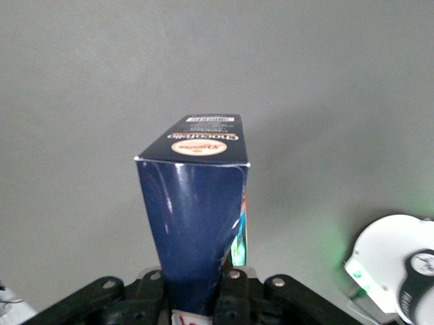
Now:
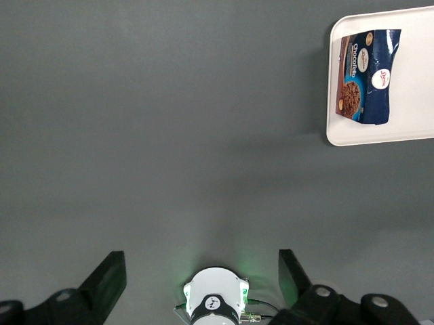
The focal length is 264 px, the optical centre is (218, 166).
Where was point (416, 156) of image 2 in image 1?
out of view
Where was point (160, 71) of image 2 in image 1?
out of view
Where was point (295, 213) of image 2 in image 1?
out of view
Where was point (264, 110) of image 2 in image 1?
out of view
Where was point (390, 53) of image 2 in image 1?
out of view
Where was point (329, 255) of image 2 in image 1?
out of view
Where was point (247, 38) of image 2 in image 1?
out of view
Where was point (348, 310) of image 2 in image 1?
on the gripper
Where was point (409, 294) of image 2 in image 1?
out of view
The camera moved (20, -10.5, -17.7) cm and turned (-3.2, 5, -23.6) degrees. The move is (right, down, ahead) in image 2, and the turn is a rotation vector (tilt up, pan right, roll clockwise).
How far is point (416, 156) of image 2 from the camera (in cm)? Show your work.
In image 1: out of view, so can't triangulate
Depth: about 61.0 cm
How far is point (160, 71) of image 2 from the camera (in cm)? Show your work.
In image 1: out of view, so can't triangulate
Depth: about 55.2 cm
